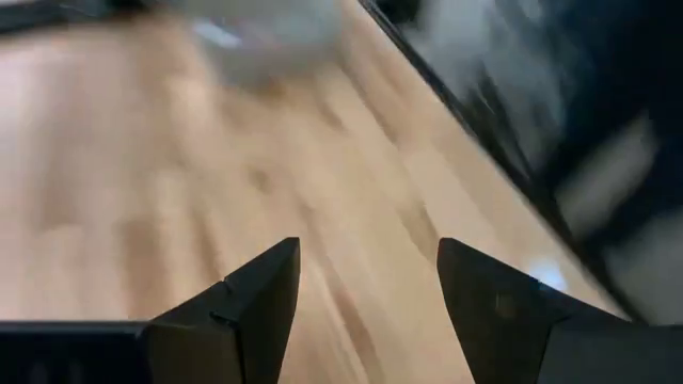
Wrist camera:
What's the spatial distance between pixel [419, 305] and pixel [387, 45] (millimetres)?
roughly 392 millimeters

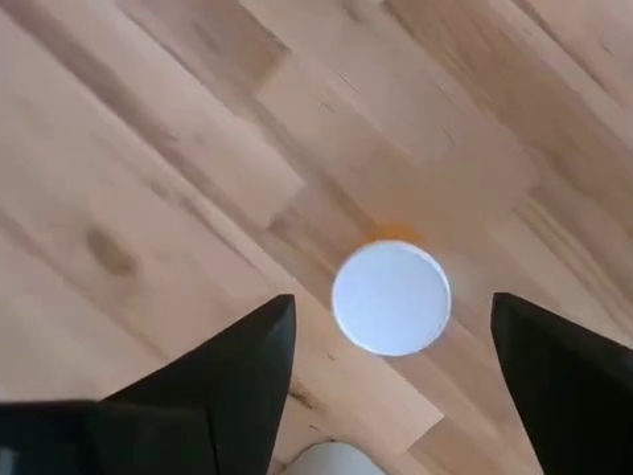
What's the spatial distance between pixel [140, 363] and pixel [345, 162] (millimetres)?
roughly 169 millimeters

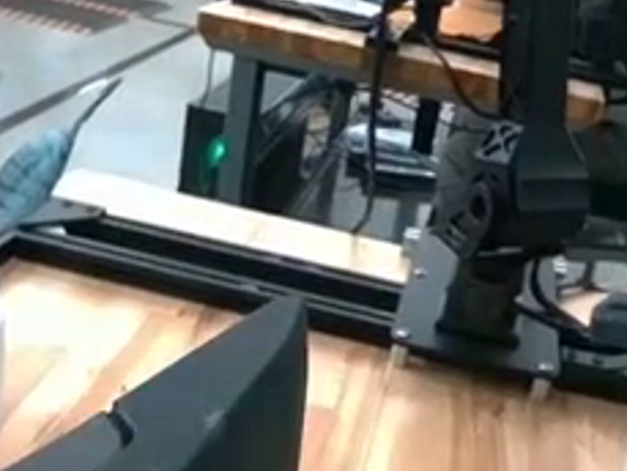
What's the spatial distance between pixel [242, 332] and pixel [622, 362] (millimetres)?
roughly 609 millimeters

